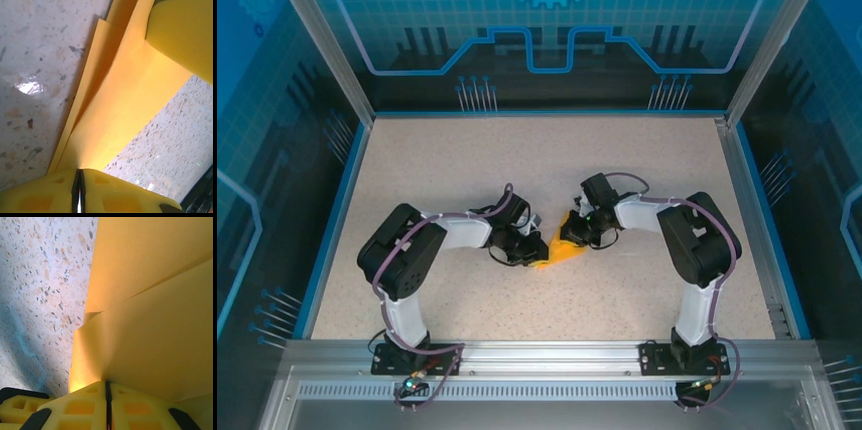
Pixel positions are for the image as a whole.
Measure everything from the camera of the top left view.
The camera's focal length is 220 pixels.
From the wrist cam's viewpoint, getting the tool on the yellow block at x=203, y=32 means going up.
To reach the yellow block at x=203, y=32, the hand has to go right.
